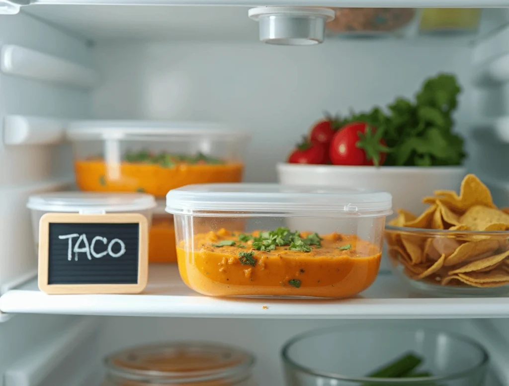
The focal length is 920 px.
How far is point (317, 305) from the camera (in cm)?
73.4
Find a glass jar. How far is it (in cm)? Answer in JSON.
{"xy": [179, 365], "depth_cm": 91.1}
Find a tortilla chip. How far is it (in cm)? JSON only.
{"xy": [466, 195], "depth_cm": 79.0}
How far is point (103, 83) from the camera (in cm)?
98.5
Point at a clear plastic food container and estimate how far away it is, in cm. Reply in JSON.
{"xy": [276, 251], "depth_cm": 72.6}
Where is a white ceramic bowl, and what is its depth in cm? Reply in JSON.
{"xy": [378, 180], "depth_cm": 83.8}
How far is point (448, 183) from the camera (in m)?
0.851
